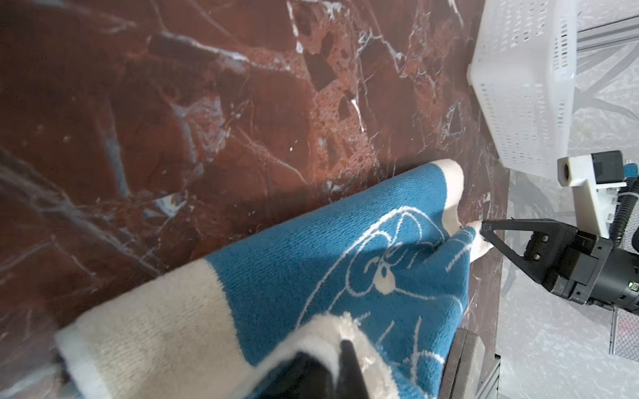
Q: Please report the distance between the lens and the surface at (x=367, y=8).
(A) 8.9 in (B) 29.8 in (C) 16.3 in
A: (A) 8.9 in
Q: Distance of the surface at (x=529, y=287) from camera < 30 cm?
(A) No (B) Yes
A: (A) No
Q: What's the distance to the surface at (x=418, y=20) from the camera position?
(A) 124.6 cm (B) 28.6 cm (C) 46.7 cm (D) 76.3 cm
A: (B) 28.6 cm
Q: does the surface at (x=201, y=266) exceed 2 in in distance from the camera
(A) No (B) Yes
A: (B) Yes
